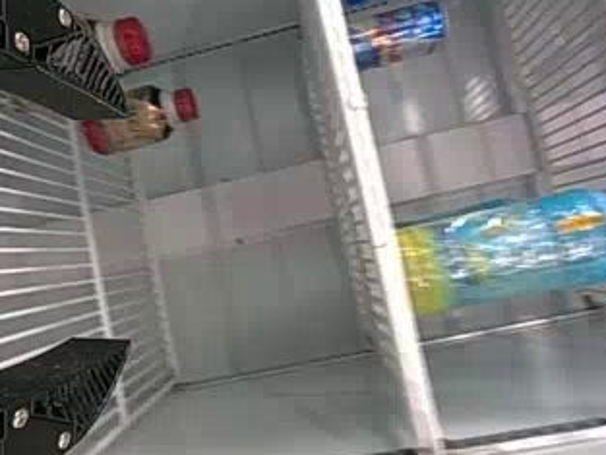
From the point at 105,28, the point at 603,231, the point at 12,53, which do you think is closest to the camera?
the point at 12,53

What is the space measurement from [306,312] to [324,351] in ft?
0.199

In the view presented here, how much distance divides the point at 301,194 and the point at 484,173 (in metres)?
0.251

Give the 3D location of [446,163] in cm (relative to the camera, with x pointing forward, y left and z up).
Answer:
(58.7, -19.5, 8.7)

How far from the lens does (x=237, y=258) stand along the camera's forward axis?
2.037 feet

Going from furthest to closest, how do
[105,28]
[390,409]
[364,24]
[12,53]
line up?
[364,24] → [390,409] → [105,28] → [12,53]

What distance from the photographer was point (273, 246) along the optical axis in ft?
2.029

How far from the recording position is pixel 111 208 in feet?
2.001

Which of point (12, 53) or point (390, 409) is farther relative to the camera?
point (390, 409)

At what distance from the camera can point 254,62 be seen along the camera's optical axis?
627mm

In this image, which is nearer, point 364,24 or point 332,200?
point 364,24

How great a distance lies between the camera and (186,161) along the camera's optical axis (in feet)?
2.062

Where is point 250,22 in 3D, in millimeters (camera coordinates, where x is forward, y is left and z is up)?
(570, 72, 282)

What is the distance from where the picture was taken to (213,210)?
60.4cm

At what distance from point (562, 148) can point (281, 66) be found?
1.306 feet

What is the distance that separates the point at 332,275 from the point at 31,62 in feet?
1.717

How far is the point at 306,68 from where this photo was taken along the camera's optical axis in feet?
1.979

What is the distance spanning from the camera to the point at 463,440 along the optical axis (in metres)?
0.292

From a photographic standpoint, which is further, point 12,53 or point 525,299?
point 525,299

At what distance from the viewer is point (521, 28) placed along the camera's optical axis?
1.918ft

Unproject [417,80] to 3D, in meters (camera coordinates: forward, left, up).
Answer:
(0.619, -0.165, 0.214)

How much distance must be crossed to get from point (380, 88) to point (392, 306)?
0.448 metres

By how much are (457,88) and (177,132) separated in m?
0.418
